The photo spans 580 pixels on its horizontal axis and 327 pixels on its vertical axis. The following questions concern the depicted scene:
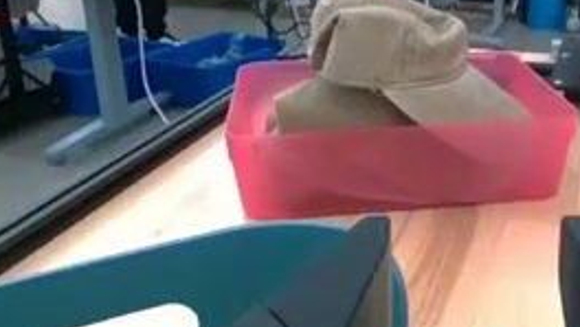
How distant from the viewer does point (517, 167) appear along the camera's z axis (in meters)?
0.513

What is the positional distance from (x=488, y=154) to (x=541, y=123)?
0.148 ft

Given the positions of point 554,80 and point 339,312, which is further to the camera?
point 554,80

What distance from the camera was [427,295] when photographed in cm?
42.3

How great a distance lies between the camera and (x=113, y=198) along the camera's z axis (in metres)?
0.582

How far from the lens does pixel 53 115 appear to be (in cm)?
372.2

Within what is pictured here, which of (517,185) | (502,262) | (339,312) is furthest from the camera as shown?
(517,185)

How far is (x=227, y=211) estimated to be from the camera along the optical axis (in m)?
0.546

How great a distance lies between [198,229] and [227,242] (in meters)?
0.264

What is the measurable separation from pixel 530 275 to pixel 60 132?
3273 mm

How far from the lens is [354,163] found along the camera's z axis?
0.507 m

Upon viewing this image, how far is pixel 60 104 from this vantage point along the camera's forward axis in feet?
12.277

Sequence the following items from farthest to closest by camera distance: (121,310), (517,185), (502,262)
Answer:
(517,185) → (502,262) → (121,310)

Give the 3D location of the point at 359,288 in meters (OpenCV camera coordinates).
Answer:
(0.008, 0.014, 0.081)

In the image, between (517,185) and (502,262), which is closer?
(502,262)

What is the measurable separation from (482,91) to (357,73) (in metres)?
0.103

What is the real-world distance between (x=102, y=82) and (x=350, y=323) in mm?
3467

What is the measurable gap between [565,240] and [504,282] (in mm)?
351

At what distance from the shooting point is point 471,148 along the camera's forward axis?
19.84 inches

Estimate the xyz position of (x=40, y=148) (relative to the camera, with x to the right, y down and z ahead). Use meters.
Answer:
(-1.057, -0.072, 3.314)

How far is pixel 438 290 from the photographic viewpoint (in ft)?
1.398

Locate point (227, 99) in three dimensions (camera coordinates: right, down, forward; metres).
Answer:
(-0.060, -0.065, 0.740)

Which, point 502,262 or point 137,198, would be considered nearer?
point 502,262
